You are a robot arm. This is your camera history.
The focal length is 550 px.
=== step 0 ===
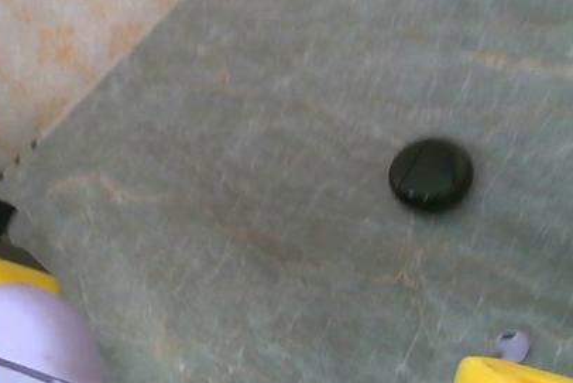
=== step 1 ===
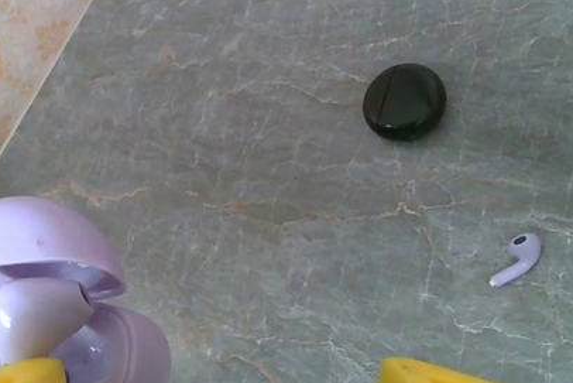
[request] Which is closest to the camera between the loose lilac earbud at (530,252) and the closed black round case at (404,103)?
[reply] loose lilac earbud
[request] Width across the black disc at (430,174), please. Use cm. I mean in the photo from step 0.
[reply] 4.8
